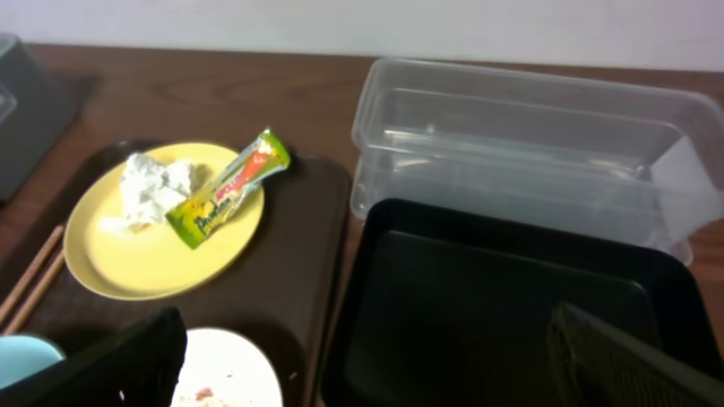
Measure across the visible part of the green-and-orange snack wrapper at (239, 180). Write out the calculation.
True span ≈ 13.2 cm
Endpoints: (178, 233), (282, 144)
Apparent span = √((282 − 178)² + (233 − 144)²) = 137 px
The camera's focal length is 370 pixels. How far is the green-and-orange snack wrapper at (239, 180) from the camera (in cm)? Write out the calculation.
Distance = focal length × true span ÷ apparent span = 370 × 13.2 ÷ 137 = 35.6 cm
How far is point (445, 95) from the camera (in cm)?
38.6
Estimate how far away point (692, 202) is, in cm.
29.3
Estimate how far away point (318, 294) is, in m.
0.326
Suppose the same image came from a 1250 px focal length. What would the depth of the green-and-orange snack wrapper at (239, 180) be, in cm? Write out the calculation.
Distance = focal length × true span ÷ apparent span = 1250 × 13.2 ÷ 137 = 120.4 cm
